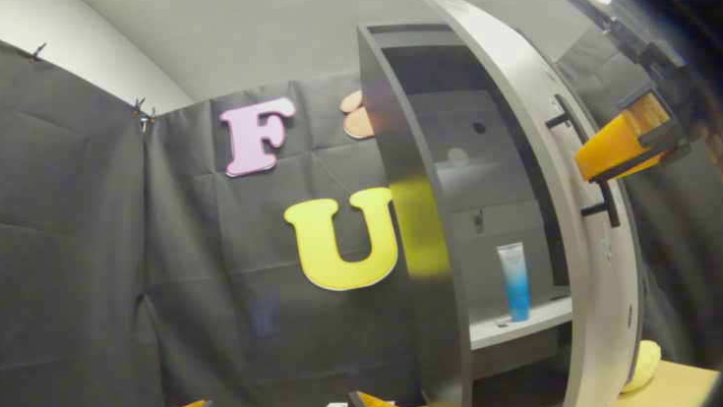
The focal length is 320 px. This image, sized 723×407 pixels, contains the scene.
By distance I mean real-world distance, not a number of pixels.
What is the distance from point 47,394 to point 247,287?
2.371ft

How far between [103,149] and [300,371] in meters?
1.141

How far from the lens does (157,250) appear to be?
35.66 inches

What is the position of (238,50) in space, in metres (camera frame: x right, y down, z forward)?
(-0.947, -1.576, 2.315)

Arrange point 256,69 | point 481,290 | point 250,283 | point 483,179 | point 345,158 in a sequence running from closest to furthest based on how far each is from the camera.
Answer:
point 481,290, point 483,179, point 250,283, point 345,158, point 256,69

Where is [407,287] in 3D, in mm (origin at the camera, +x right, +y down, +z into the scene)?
(153, 288, 940)

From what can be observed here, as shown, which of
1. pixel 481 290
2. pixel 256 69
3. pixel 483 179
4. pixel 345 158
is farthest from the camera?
pixel 256 69

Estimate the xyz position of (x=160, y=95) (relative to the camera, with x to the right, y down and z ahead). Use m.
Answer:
(-1.496, -1.056, 1.999)

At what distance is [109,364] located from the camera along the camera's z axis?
54.4 centimetres

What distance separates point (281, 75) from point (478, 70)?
2481 mm

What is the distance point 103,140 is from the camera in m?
0.867

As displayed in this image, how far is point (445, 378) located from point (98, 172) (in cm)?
121.5

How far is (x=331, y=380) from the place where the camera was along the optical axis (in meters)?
0.826

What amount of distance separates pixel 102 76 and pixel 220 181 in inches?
51.90

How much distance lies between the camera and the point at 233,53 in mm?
2328

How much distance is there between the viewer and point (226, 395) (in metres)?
0.773

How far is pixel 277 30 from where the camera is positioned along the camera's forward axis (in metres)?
2.224

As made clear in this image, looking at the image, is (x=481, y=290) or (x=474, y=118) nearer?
(x=481, y=290)

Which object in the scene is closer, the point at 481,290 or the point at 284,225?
the point at 481,290

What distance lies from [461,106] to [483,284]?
57.4cm

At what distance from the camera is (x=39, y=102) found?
0.559 metres

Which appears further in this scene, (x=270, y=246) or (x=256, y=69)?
(x=256, y=69)

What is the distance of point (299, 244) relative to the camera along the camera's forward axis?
972 millimetres
